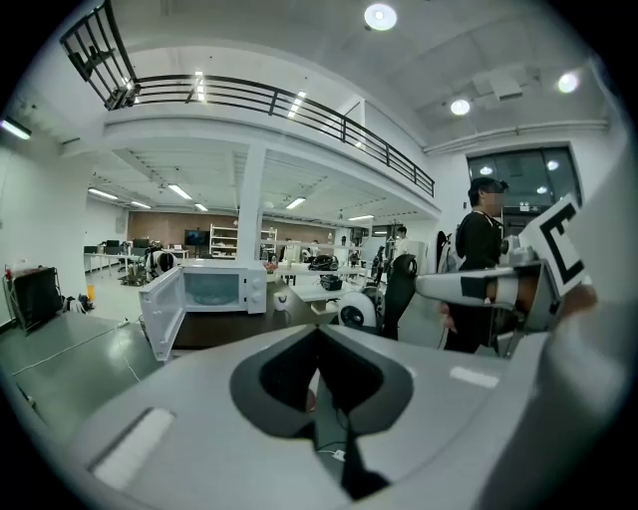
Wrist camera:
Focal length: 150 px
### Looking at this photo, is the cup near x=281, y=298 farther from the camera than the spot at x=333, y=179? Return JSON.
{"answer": false}

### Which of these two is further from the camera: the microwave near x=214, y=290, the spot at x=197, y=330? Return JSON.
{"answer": "microwave near x=214, y=290"}

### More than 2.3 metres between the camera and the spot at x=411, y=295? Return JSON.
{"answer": false}

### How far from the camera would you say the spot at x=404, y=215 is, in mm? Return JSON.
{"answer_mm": 4918}

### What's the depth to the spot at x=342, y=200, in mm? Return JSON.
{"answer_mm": 4320}

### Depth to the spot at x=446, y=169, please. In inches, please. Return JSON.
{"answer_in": 141.6}

